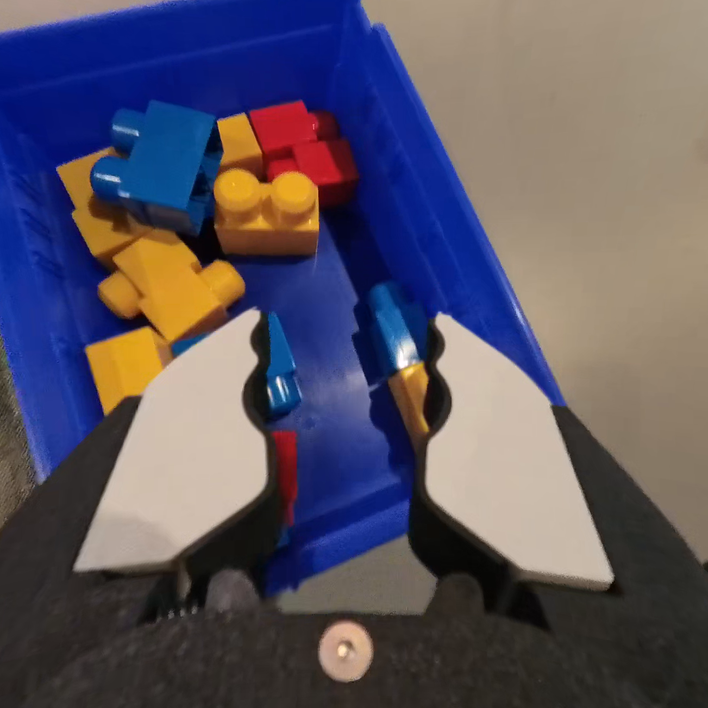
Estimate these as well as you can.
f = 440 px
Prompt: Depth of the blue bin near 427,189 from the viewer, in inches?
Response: 9.4

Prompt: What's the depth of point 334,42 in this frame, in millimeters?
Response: 269

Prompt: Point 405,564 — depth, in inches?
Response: 10.8

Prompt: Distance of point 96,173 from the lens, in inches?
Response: 9.4

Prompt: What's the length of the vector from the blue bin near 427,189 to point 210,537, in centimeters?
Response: 21.8

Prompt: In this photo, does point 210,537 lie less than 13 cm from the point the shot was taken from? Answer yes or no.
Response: yes

